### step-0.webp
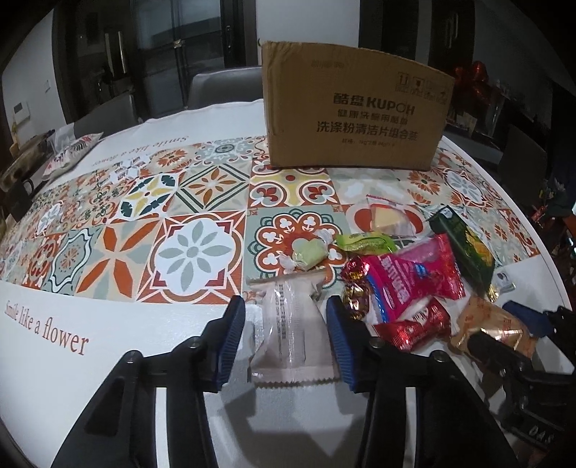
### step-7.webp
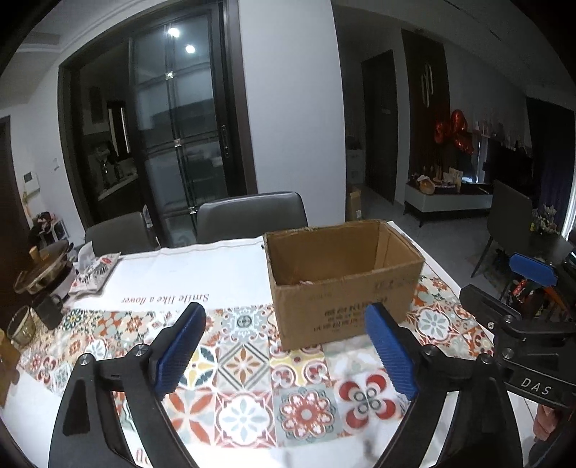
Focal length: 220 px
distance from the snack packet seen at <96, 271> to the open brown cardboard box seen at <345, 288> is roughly 72 centimeters
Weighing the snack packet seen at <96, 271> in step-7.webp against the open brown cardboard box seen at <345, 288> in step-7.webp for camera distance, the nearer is the open brown cardboard box.
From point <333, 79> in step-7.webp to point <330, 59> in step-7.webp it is 15 centimeters.
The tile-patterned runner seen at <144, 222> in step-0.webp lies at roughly 20 centimeters from the camera.
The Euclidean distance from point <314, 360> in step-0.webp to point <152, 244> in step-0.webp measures 17 centimeters.
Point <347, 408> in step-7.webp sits 25 centimeters from the camera.
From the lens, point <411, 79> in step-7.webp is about 160 centimeters away.
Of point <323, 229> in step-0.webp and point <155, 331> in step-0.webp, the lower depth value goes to point <155, 331> in step-0.webp.
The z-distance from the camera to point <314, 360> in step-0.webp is 11 centimeters.
